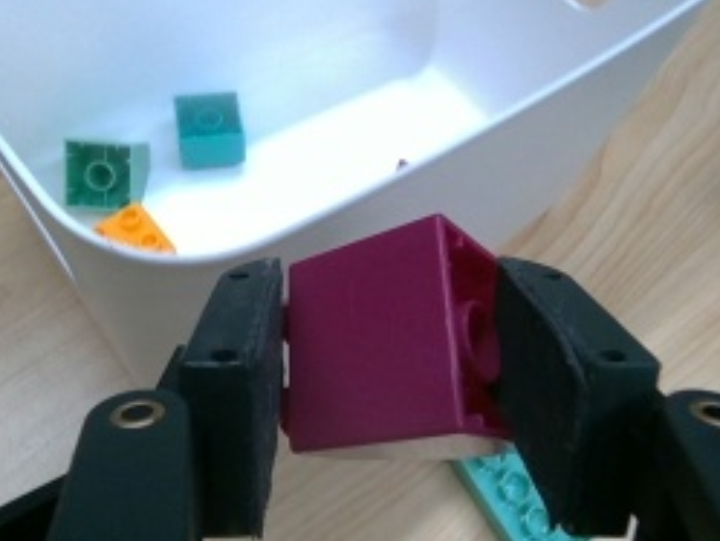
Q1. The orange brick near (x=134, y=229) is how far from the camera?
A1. 0.275 m

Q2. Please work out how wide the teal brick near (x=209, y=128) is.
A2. 0.031 m

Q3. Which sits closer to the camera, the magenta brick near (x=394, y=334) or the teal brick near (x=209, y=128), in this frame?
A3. the magenta brick

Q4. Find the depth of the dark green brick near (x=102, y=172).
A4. 0.290 m

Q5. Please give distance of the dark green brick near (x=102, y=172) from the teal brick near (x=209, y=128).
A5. 0.055 m

